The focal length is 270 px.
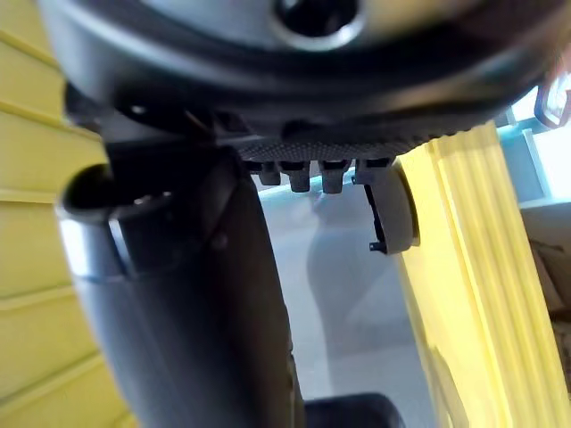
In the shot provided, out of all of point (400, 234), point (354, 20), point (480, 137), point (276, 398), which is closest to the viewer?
point (354, 20)

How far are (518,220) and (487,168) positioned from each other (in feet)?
0.129

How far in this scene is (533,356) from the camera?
17.8 cm

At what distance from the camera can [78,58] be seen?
50 mm

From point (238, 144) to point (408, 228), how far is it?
27.4cm

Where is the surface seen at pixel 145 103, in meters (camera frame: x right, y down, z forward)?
(-0.029, -0.023, 0.055)

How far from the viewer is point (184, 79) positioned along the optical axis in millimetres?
51

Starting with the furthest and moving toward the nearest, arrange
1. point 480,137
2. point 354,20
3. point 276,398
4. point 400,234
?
point 400,234, point 480,137, point 276,398, point 354,20

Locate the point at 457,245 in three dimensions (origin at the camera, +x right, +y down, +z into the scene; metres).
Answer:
(0.121, 0.020, 0.195)

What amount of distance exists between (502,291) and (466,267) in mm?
25

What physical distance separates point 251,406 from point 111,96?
0.074 m

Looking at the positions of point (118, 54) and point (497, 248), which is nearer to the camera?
point (118, 54)

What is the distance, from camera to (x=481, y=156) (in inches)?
6.86

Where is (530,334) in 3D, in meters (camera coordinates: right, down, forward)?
(0.161, 0.078, 0.178)

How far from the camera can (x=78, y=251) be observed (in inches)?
1.85

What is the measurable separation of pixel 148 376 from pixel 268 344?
0.084ft

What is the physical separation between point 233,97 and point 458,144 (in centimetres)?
17.4

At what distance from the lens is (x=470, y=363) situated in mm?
238

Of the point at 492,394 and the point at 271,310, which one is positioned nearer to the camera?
the point at 271,310

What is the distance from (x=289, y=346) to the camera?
92 millimetres

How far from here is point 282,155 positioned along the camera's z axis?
0.304ft

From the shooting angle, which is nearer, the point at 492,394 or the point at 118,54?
the point at 118,54

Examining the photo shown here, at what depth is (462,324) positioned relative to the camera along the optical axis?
0.232m
